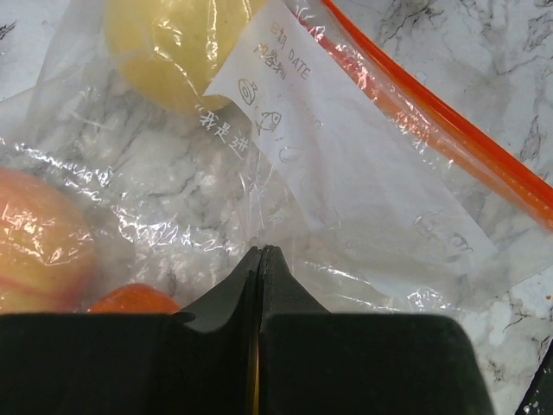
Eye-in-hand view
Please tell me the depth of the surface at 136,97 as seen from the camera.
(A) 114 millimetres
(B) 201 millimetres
(B)
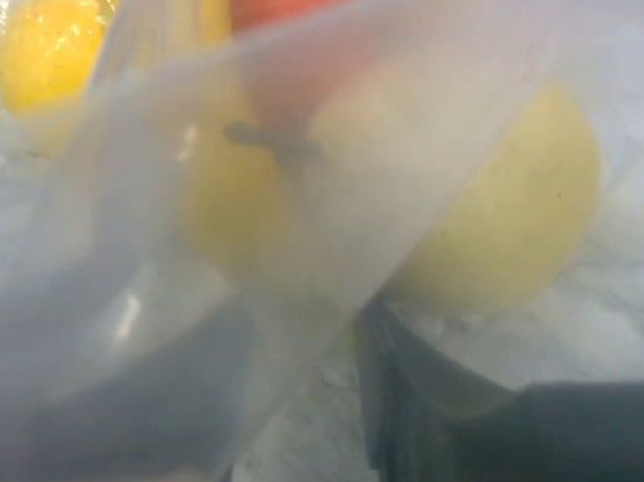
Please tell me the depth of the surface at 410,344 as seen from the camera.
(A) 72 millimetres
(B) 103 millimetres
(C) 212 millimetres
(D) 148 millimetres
(B)
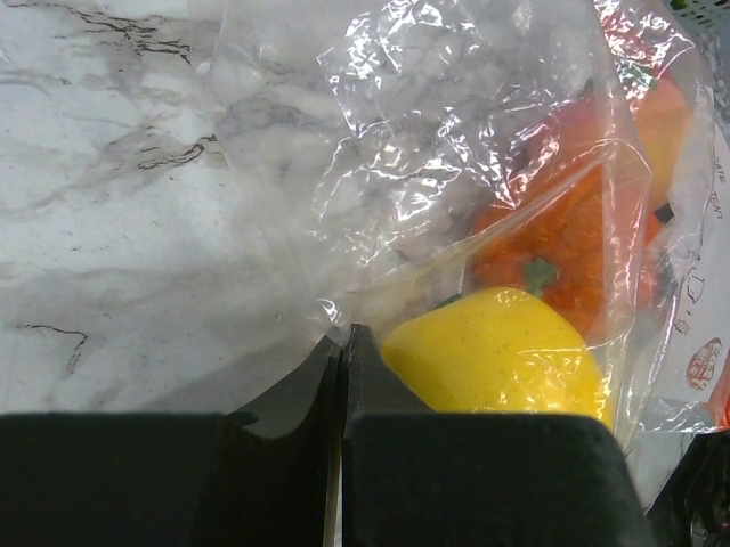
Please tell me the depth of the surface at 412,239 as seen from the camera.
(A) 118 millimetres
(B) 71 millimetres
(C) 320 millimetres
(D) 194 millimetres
(D)
